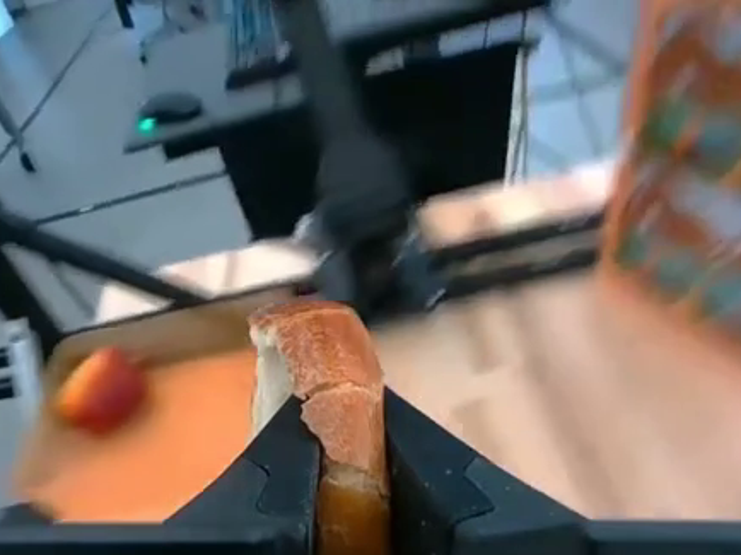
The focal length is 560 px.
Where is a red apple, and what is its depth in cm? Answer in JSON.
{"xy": [103, 391], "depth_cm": 53.8}
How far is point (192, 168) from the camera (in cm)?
269.7
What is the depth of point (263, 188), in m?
1.040
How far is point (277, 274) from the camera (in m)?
0.693
